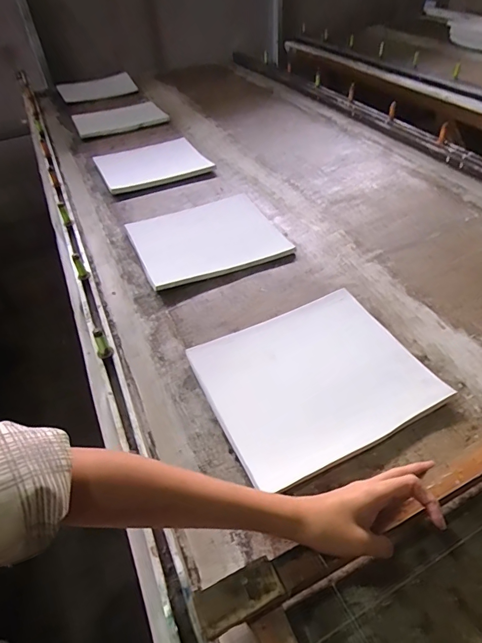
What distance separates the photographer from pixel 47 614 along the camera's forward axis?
1091mm

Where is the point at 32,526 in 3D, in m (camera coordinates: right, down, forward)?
(-0.139, 0.137, 0.269)

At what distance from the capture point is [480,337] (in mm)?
593

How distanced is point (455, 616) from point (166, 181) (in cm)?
95.2

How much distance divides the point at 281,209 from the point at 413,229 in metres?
0.278

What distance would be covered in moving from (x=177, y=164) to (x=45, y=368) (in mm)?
1405

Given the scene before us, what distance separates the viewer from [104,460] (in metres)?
0.336

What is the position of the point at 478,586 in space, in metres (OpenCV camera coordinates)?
(0.220, 0.246, 0.375)

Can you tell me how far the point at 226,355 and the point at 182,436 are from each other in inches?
5.05

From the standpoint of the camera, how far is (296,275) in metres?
0.719

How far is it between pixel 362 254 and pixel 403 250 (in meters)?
0.078

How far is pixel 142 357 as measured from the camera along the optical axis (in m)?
0.599

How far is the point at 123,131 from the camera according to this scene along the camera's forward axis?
127.6 centimetres

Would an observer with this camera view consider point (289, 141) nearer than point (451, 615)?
No

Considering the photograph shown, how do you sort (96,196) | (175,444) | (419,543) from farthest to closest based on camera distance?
(96,196) > (175,444) > (419,543)

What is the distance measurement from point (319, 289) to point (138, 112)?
1.049m

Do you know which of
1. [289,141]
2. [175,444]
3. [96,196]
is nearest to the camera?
[175,444]

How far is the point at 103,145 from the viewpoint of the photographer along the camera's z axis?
3.901 ft

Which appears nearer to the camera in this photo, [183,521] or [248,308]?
[183,521]

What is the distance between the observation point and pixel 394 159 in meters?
1.030

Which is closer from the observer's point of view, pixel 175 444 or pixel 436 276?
pixel 175 444

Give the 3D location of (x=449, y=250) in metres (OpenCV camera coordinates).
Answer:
(0.383, -0.131, 0.745)

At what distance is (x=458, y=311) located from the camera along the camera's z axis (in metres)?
0.641
